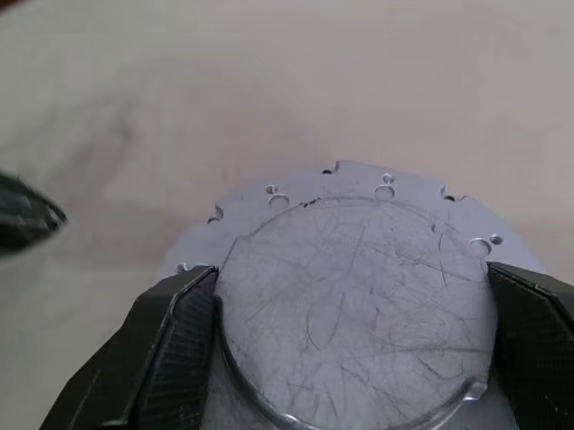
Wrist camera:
What's the distance from my viewpoint to the surface at column 400, row 227 (centimeters)? Roughly is fine. Reply in plain English. -> Close to 10 cm.
What's the distance from my viewpoint to the surface at column 85, row 392 (centimeters)? Roughly is fine. Reply in plain English. -> Close to 6 cm.
What's the distance from my viewpoint to the surface at column 360, row 402 (centimeters)? Roughly is fine. Reply in plain English. -> Close to 8 cm.
What's the distance from my viewpoint to the surface at column 119, row 136 (centimeters)? Roughly is fine. Reply in plain English. -> Close to 22 cm.
